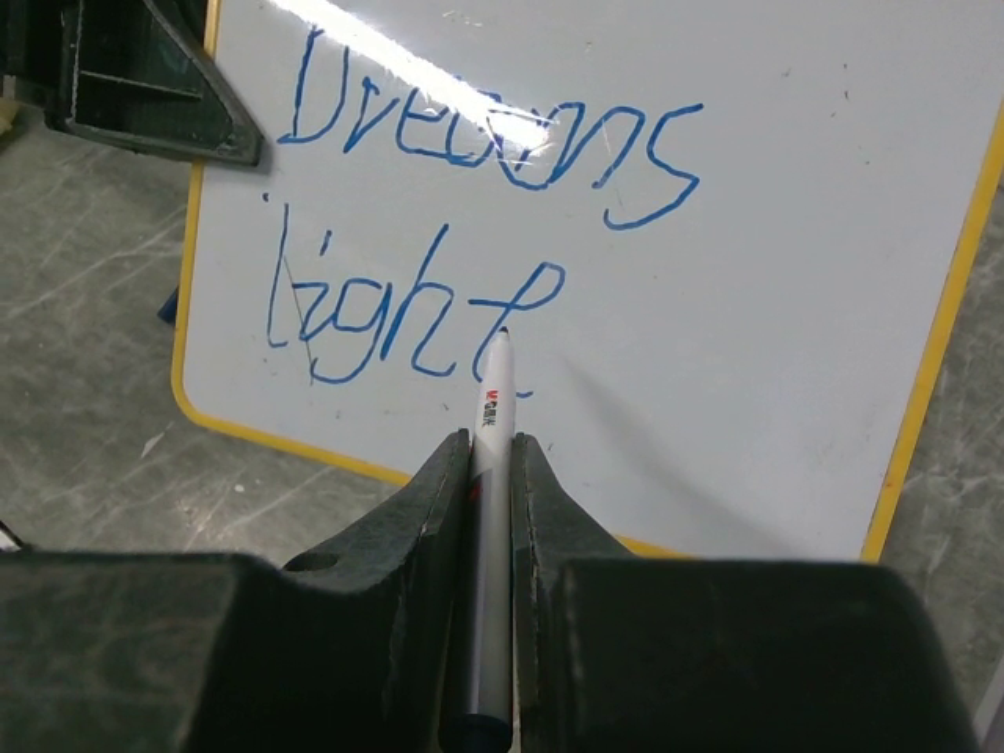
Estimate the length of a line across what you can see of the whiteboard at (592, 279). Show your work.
Actual span ≈ 30.4 cm
Opposite edges: (184, 279), (963, 279)
Span in the image = 963 - 184 = 779 px
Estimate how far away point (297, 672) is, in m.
0.05
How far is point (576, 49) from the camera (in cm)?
22.3
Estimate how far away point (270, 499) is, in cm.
48.0
